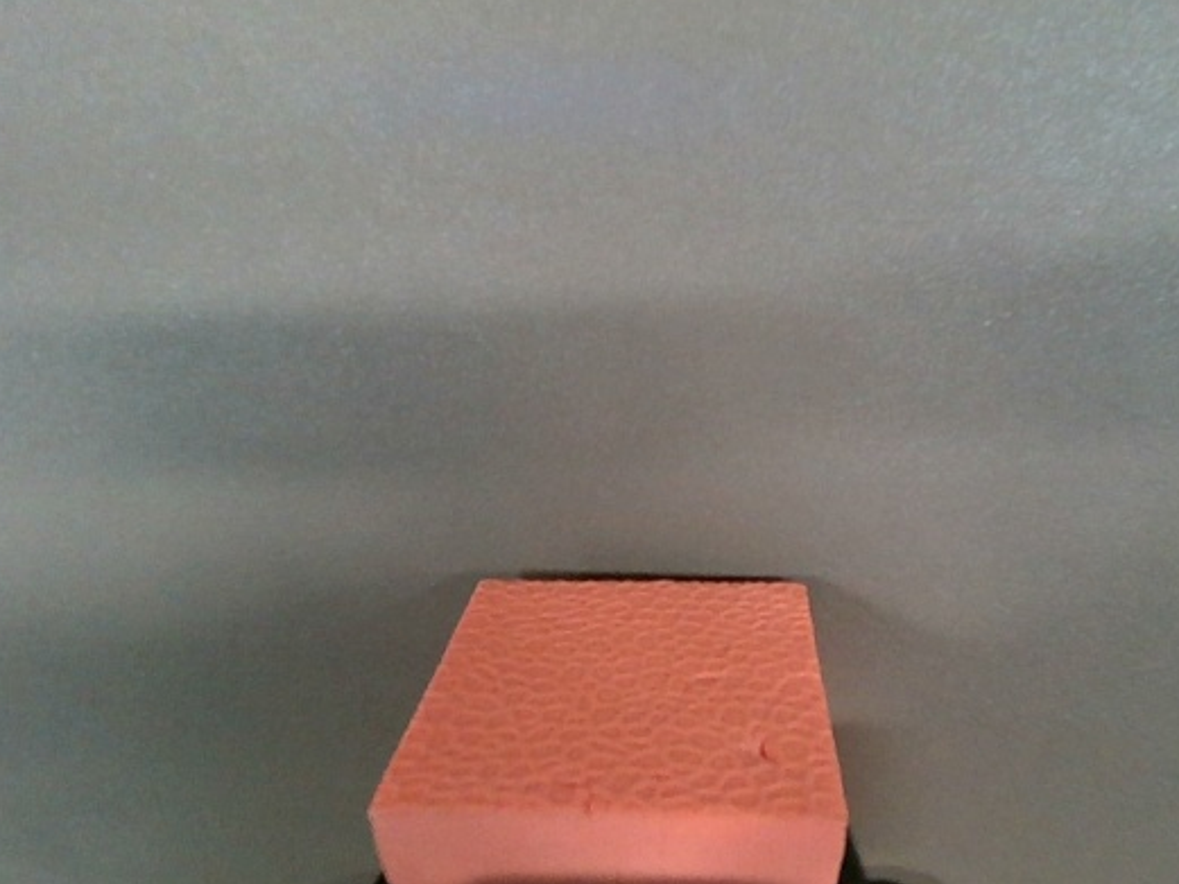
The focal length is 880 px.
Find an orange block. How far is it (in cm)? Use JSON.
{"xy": [609, 821], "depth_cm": 11.0}
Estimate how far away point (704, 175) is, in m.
0.146
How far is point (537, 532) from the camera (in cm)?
16.5
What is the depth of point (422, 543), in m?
0.167
